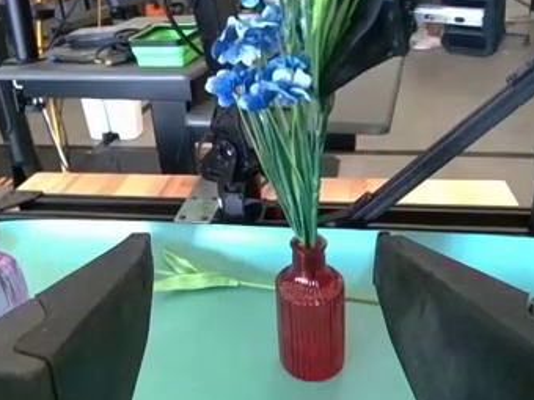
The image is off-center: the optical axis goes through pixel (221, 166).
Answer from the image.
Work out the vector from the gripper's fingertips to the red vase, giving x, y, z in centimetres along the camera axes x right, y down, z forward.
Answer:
[6.2, 7.6, 31.0]
